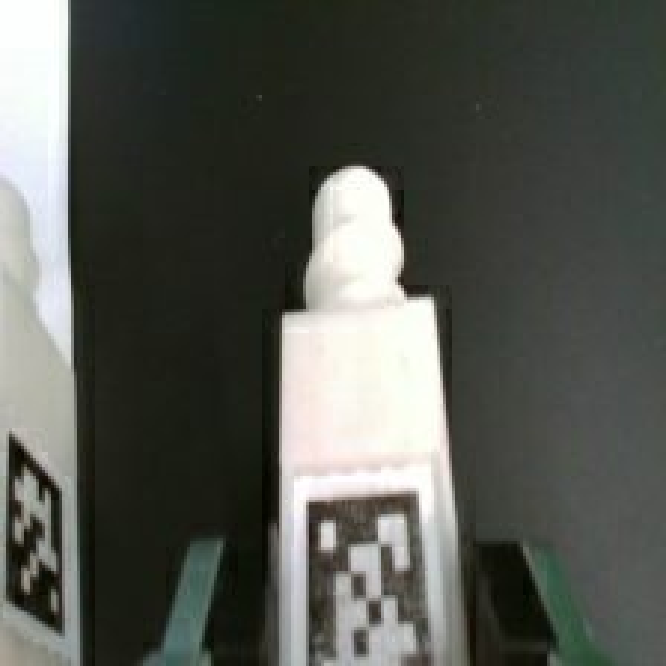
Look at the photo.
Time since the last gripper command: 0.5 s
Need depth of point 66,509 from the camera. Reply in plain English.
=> The camera is 111 mm from point 66,509.
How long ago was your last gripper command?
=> 0.5 s
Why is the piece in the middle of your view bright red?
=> It isn't red; the piece in the middle is white.
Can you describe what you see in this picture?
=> A white piece with a rounded, threaded-looking tip and a black and white tag sits between green-edged gripper fingers over a dark surface, with a similar white piece partly visible at the left.
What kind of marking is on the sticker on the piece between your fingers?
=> A black and white square-grid tag
